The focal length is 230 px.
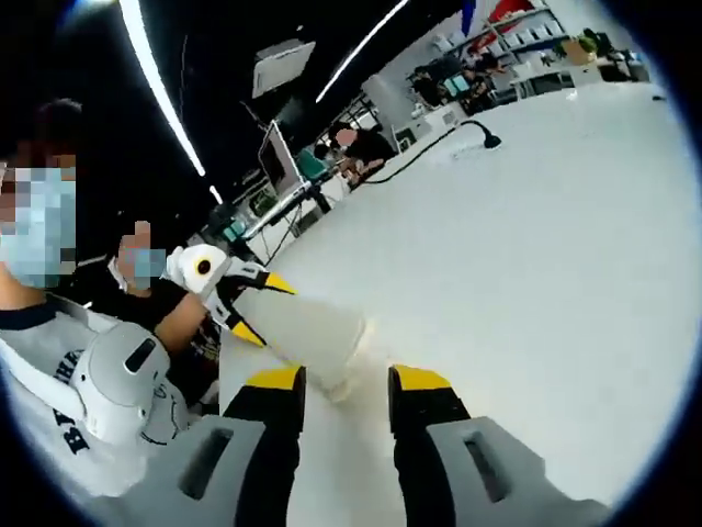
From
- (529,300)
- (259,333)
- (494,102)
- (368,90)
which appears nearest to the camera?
(529,300)

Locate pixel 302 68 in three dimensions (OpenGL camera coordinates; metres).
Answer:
(-0.693, 2.966, -2.571)

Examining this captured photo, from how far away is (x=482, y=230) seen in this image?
7.58 inches

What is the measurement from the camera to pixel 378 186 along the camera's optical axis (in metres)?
0.613

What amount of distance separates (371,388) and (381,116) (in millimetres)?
5696

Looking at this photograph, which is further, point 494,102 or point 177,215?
point 177,215

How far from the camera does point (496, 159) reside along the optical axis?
287 millimetres

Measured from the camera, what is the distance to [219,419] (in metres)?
0.056

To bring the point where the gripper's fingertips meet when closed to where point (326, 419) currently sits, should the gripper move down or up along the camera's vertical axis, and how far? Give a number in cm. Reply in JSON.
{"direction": "down", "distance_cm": 5.1}

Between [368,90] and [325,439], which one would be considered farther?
[368,90]

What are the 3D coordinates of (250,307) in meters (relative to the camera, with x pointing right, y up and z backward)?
(-0.145, -0.067, -0.321)

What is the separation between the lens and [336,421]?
12.7 cm

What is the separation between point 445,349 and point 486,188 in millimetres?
219

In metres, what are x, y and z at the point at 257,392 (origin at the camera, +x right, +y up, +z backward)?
(-0.037, -0.053, -0.079)

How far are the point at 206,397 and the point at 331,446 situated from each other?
466 mm

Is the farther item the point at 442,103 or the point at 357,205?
the point at 442,103

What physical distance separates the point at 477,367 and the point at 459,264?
0.320ft

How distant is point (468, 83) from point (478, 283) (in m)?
4.123

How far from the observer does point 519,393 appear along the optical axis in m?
0.075

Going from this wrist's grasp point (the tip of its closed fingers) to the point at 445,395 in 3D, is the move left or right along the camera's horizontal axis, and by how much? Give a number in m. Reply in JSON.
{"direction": "right", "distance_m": 0.026}

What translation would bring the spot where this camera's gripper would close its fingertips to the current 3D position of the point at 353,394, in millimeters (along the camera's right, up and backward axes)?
(-7, -34, -11)

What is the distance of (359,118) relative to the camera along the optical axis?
4.770m

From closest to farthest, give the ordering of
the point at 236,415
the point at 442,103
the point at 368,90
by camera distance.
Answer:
the point at 236,415, the point at 442,103, the point at 368,90

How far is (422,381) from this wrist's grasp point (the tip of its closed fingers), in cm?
4.8

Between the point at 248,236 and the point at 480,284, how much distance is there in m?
0.618

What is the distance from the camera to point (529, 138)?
265 mm

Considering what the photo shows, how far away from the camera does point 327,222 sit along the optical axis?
0.626 meters
